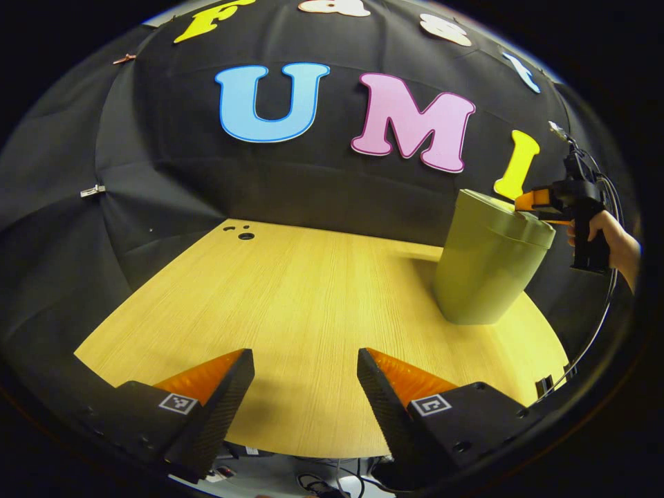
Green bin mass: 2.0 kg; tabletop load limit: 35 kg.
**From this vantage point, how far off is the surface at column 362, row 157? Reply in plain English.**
About 58.8 cm from the camera.

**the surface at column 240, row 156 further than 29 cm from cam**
yes

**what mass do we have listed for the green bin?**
2.0 kg

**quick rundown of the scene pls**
A fisheye view over a light wood tabletop with a black cloth backdrop behind it, decorated with big colorful letters. A green bin stands on the right side of the table, and a person's hand is holding another gripper with orange fingers next to it. The camera's own gripper fingers show at the bottom.

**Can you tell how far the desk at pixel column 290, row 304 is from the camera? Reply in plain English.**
The desk at pixel column 290, row 304 sits about 42.4 cm away.

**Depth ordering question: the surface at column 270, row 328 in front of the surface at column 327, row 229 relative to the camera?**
yes

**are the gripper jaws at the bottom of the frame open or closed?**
open

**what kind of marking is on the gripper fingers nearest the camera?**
black and white square fiducial tags

